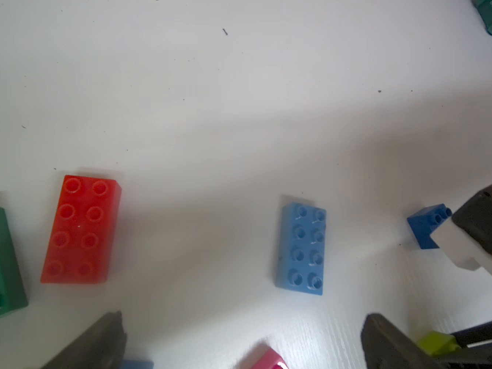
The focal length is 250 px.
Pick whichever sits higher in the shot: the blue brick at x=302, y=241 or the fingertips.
The blue brick at x=302, y=241.

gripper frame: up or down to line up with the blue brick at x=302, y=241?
Down.

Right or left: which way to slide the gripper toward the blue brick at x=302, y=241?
Right.

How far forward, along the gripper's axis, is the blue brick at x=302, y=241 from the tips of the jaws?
9.2 centimetres.

